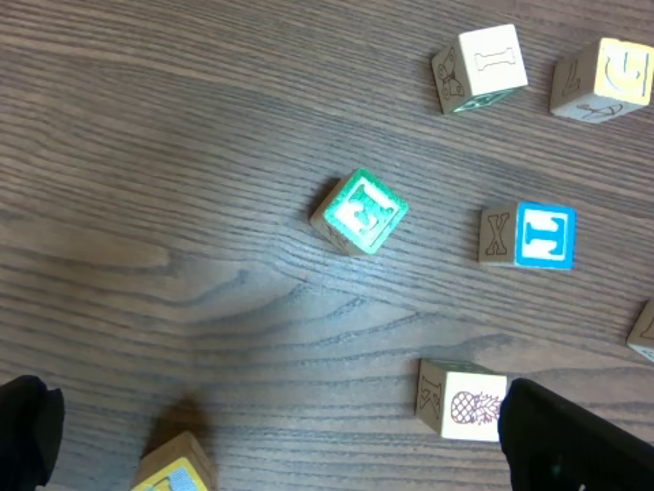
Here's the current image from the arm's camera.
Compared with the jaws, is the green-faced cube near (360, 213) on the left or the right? right
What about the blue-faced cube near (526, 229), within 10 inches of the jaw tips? Yep.
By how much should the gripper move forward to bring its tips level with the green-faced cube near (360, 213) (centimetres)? 11.7
